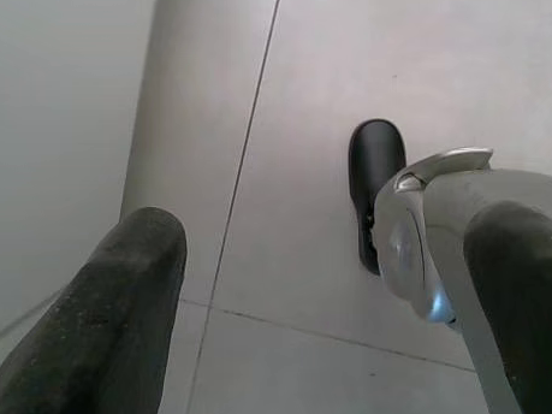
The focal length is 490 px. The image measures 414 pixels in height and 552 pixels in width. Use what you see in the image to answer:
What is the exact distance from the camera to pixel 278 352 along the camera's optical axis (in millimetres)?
659

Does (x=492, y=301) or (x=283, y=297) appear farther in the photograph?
(x=283, y=297)

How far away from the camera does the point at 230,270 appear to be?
650 millimetres

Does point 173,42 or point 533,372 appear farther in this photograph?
point 173,42

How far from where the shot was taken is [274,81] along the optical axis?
1.978ft

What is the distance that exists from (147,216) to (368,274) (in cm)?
56.0

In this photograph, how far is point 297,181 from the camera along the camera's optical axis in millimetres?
620

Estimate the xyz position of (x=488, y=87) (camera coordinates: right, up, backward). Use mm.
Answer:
(254, 143, -575)

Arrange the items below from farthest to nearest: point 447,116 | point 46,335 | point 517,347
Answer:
point 447,116
point 517,347
point 46,335

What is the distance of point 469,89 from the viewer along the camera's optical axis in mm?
578

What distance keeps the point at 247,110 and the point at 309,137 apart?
85 millimetres

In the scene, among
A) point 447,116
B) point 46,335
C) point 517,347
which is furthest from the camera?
point 447,116

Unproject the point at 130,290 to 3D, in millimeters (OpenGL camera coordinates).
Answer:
(-21, -12, -71)

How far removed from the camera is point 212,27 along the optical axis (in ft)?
1.977

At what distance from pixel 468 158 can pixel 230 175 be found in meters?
0.372

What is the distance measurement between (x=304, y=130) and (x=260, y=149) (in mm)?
61

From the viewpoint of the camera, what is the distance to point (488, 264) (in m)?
0.094

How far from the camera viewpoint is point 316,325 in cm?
64.7

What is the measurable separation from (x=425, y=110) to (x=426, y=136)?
0.105ft

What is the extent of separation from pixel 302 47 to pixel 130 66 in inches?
7.95

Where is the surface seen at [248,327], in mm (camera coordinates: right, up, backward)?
(-37, -162, -659)

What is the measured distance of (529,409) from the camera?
3.10 inches

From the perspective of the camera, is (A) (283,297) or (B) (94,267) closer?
(B) (94,267)
